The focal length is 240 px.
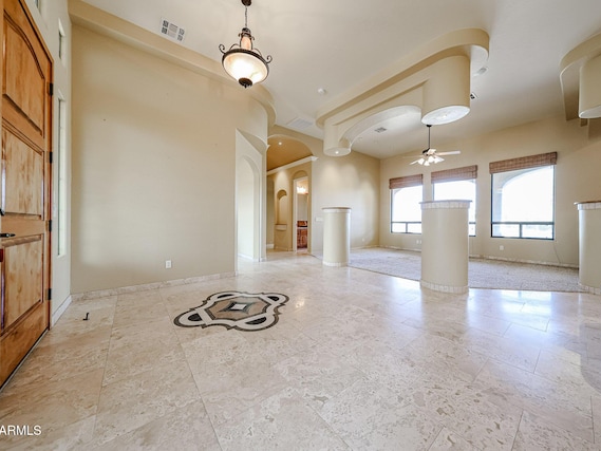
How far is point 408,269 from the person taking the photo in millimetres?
4846

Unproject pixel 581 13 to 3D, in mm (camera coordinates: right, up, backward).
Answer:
(3272, 2473, -2716)

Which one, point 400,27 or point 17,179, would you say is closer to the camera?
point 17,179

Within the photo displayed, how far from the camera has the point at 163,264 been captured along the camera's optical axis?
11.7 feet

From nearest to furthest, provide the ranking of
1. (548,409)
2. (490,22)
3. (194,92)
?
(548,409)
(490,22)
(194,92)

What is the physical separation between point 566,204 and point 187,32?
323 inches

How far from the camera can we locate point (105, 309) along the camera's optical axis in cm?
267

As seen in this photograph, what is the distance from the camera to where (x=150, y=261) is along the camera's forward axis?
3.46m

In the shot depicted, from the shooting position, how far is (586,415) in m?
1.20

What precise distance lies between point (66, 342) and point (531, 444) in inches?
122

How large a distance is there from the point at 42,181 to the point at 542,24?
5.71 m

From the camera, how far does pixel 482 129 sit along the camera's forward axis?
6.27 meters

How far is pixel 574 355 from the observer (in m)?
1.74

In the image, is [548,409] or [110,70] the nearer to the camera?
[548,409]

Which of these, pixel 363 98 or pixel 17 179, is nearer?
pixel 17 179

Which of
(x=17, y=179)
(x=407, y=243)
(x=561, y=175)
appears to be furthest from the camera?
(x=407, y=243)

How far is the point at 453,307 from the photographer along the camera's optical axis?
2730mm

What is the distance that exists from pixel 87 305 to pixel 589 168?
9.27 meters

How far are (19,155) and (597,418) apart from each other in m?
3.80

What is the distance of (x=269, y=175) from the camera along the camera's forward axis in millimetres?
9334

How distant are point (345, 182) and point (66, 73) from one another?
6888 mm

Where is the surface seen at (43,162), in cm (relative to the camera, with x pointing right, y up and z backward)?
(-224, 55, -209)

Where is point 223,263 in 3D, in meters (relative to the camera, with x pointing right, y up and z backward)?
(-1.35, -0.67, -4.17)
